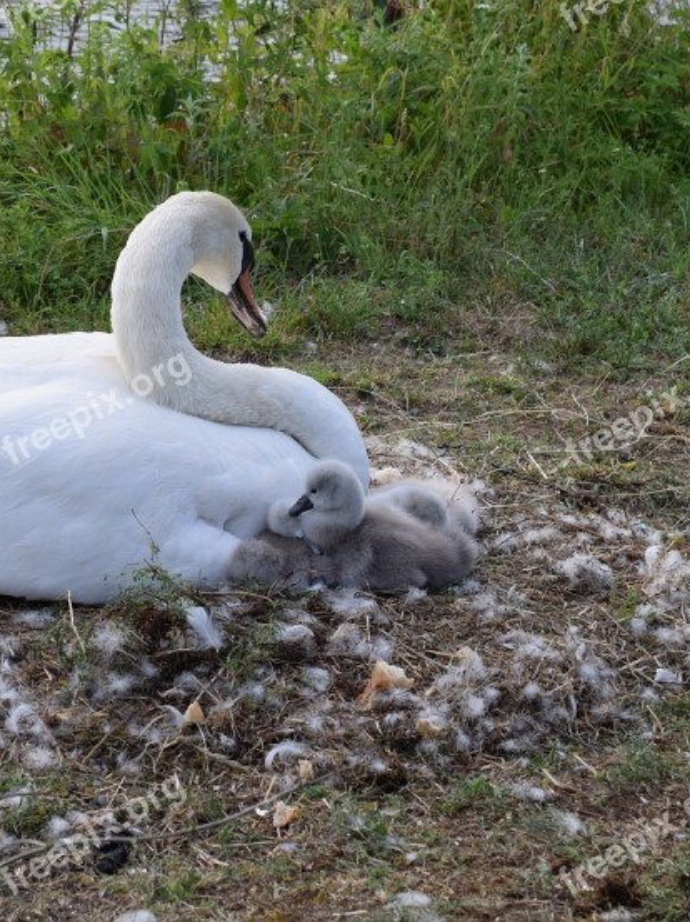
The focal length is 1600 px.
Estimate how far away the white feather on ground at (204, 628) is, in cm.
434.8
